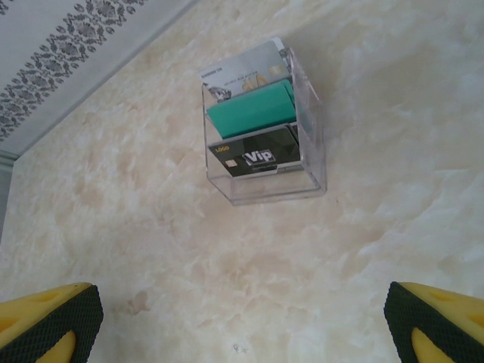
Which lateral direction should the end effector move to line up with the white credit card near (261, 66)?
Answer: right
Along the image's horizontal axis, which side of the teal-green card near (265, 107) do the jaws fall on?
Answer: left
